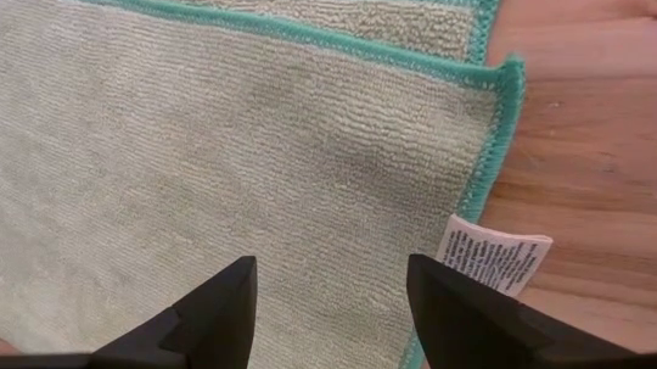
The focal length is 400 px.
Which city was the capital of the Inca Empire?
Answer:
Cusco was the capital of the Inca Empire.
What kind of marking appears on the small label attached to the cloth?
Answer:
The label bears several lines of small dark print.
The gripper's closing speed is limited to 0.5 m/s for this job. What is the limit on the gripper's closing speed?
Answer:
The gripper's closing speed is limited to 0.5 m/s.
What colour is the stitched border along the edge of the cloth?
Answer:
Teal green
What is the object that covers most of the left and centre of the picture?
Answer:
A cloth towel
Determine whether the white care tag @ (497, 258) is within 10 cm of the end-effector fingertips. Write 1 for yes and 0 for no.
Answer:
1
